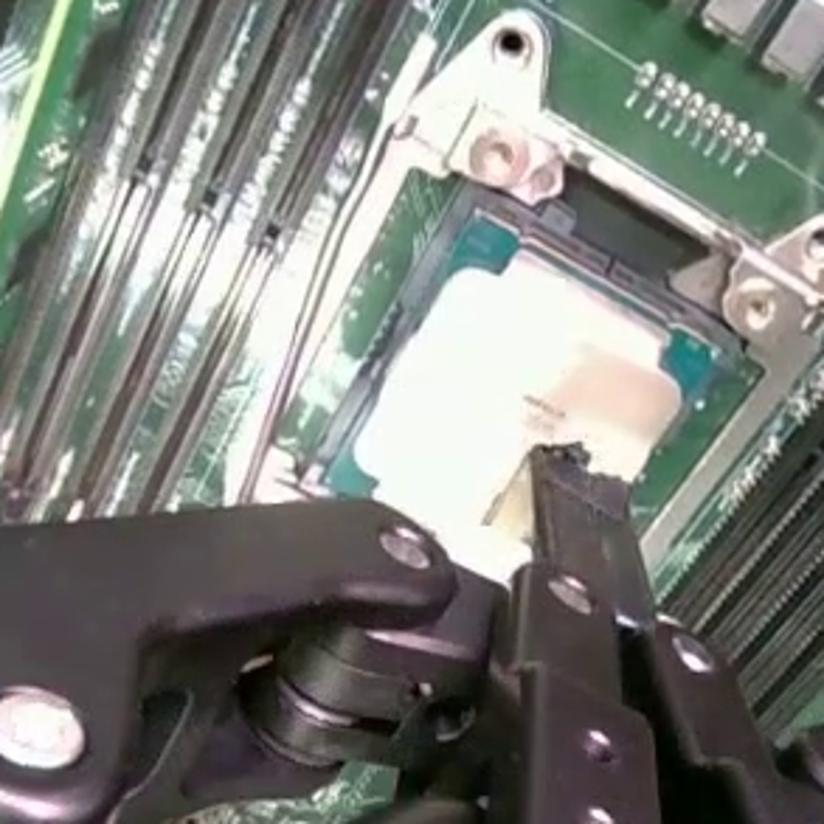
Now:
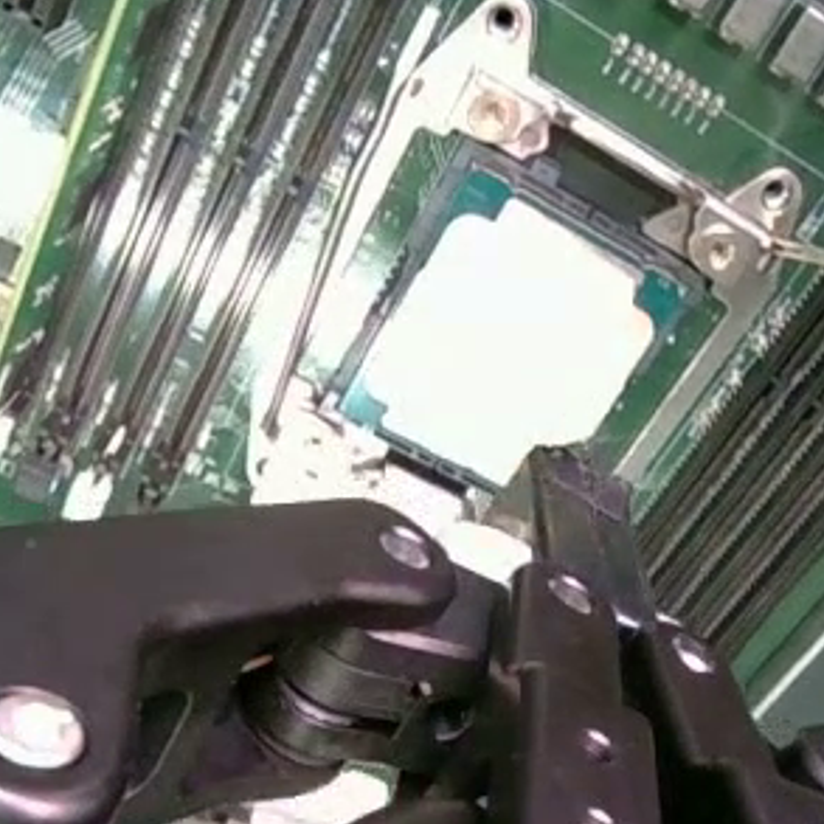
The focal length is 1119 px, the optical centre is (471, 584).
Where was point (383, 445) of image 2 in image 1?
hidden
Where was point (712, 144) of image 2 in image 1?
[751, 188]
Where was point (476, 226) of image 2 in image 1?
[479, 281]
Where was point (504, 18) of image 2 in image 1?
[512, 44]
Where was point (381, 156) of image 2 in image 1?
[370, 201]
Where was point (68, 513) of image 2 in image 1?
hidden
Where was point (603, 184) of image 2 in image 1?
[625, 233]
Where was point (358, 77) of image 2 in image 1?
[343, 110]
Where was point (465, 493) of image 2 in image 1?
hidden
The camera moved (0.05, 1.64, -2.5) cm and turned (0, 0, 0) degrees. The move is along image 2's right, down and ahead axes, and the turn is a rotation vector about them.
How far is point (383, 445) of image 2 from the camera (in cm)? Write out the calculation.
Same point in image 1: hidden, so can't triangulate
Estimated depth ≈ 21.7 cm
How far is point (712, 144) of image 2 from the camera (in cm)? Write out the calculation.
Same point in image 1: (751, 188)
Lens distortion: small
Without the rotation = (751, 188) rotated by (0, 0, 0) degrees = (751, 188)
Shift in y = 188 - 144 = 44 px
Pixels from centre = 188 - 584 = -396 px
Depth = (focal length * move down - pixels from centre * move ahead) / shift = (1119 * 1.64 - (-396) * (-2.5)) / 44 = (1835.16 - 990) / 44 = 845.16 / 44 = 19.2 cm
